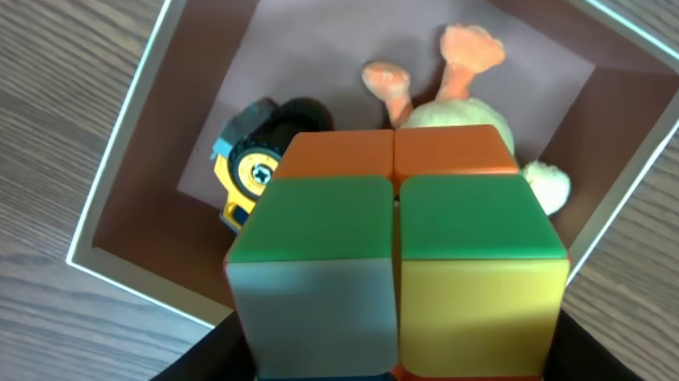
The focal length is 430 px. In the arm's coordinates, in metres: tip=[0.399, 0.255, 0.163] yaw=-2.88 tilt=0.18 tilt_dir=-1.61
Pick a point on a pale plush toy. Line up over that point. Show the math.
Pale plush toy: pixel (455, 68)
Going straight down, the gripper lands at: (397, 312)
Error right in the image ≈ 0.036 m
Error up in the image ≈ 0.047 m
Image right, in the arm's axes = (cos(yaw), sin(yaw)) = (cos(-2.88), sin(-2.88)) = (-0.966, -0.259)
Image up, in the arm's axes = (-sin(yaw), cos(yaw)) = (0.259, -0.966)
Move = error right × image right + error up × image up = 0.036 × (-0.966, -0.259) + 0.047 × (0.259, -0.966) = (-0.023, -0.055) m
Goal = tip + move = (0.399, 0.255) + (-0.023, -0.055) = (0.376, 0.200) m
Distance to move = √((-0.023)² + (-0.055)²) = 0.060 m
Lined up before the move (within 0.02 m)? 0.060 ≥ 0.02, so no
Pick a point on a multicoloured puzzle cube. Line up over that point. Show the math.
Multicoloured puzzle cube: pixel (396, 252)
Going straight down, the gripper lands at: (397, 312)
Error right in the image ≈ -0.001 m
Error up in the image ≈ 0.027 m
Image right, in the arm's axes = (cos(yaw), sin(yaw)) = (cos(-2.88), sin(-2.88)) = (-0.966, -0.259)
Image up, in the arm's axes = (-sin(yaw), cos(yaw)) = (0.259, -0.966)
Move = error right × image right + error up × image up = -0.001 × (-0.966, -0.259) + 0.027 × (0.259, -0.966) = (0.008, -0.026) m
Goal = tip + move = (0.399, 0.255) + (0.008, -0.026) = (0.407, 0.229) m
Distance to move = √(0.008² + (-0.026)²) = 0.027 m
Lined up before the move (within 0.02 m)? 0.027 ≥ 0.02, so no
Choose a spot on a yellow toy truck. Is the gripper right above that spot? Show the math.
Yellow toy truck: pixel (252, 159)
Going straight down, the gripper lands at: (397, 312)
Error right in the image ≈ -0.061 m
Error up in the image ≈ 0.009 m
Image right, in the arm's axes = (cos(yaw), sin(yaw)) = (cos(-2.88), sin(-2.88)) = (-0.966, -0.259)
Image up, in the arm's axes = (-sin(yaw), cos(yaw)) = (0.259, -0.966)
Move = error right × image right + error up × image up = -0.061 × (-0.966, -0.259) + 0.009 × (0.259, -0.966) = (0.061, 0.007) m
Goal = tip + move = (0.399, 0.255) + (0.061, 0.007) = (0.460, 0.262) m
Distance to move = √(0.061² + 0.007²) = 0.061 m
Lined up (within 0.02 m)? 0.061 ≥ 0.02, so no
